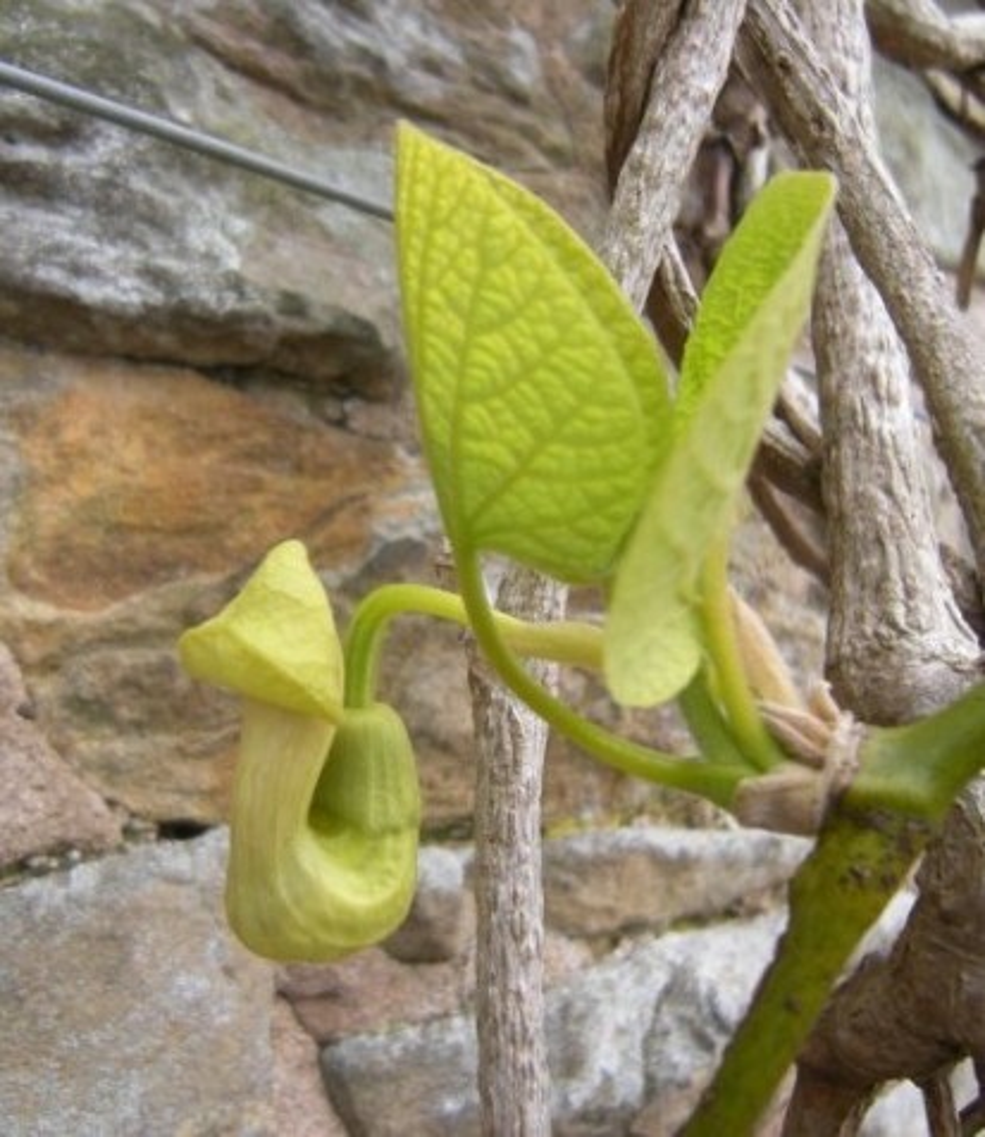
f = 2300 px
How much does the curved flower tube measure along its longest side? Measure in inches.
1.4 inches

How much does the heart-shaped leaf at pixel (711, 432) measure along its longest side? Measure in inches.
1.6 inches

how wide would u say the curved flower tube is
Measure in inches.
0.6 inches

